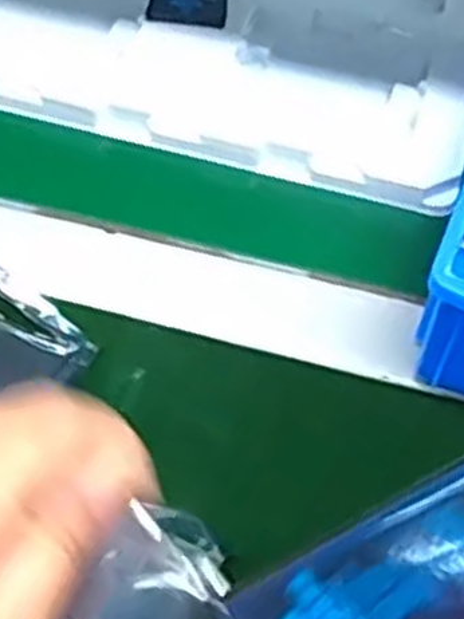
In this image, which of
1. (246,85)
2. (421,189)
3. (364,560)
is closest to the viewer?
(364,560)

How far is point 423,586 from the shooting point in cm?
20.9

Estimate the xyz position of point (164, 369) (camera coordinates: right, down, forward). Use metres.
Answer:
(-0.026, 0.023, 0.384)

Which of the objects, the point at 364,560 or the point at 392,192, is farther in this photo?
the point at 392,192

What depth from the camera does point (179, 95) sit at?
470mm

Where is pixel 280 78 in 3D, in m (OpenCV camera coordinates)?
(0.023, -0.110, 0.490)

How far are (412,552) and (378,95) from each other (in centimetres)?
31.9

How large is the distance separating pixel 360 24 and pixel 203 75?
0.300 ft

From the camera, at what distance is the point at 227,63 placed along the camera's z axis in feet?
1.601

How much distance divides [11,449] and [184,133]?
271 millimetres

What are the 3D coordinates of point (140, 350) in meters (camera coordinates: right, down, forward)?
(-0.035, 0.016, 0.386)

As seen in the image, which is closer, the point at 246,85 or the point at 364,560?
the point at 364,560

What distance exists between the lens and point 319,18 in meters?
0.517

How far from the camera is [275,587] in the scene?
0.210 meters

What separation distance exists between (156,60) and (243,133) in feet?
0.200

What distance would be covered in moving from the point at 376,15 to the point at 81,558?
0.378 metres

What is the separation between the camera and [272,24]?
50.8cm

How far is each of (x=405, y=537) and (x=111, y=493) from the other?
68mm

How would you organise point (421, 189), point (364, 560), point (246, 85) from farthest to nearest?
point (246, 85) → point (421, 189) → point (364, 560)

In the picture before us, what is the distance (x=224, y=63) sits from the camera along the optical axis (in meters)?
0.488

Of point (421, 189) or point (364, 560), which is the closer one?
point (364, 560)

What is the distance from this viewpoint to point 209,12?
498mm

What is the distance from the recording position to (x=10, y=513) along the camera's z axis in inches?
8.13
